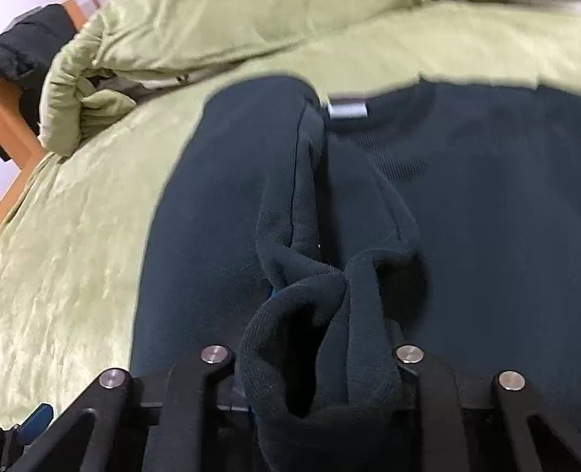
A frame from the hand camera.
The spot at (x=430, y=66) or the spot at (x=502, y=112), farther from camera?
The spot at (x=430, y=66)
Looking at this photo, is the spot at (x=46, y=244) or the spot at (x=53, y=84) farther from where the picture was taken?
The spot at (x=53, y=84)
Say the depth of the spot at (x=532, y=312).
12.3cm
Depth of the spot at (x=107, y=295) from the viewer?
29.8cm
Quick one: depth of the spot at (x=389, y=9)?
44.9cm
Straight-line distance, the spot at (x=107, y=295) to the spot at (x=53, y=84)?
55.7cm
